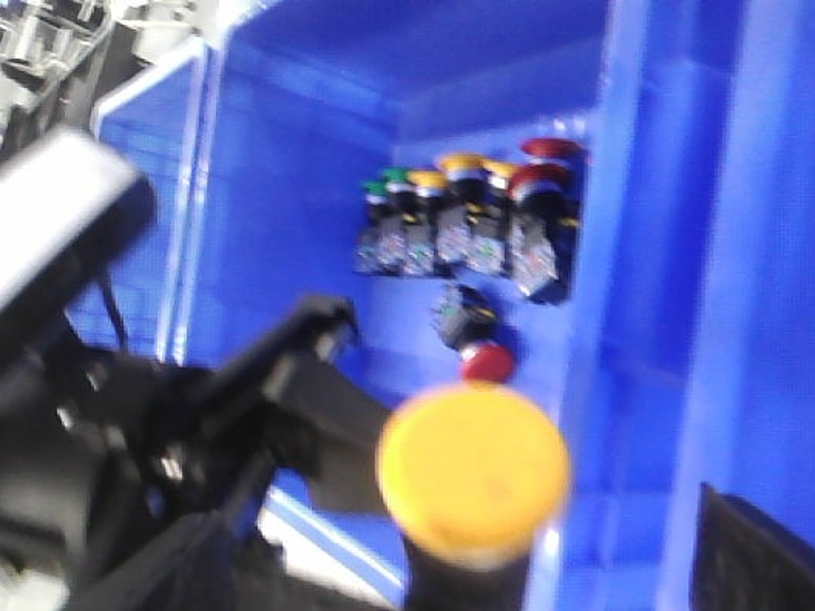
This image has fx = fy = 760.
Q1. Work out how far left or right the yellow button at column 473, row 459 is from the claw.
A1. right 0.2 centimeters

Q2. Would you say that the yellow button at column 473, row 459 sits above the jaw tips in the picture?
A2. yes

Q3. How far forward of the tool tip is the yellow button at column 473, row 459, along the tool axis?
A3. 3.8 centimeters

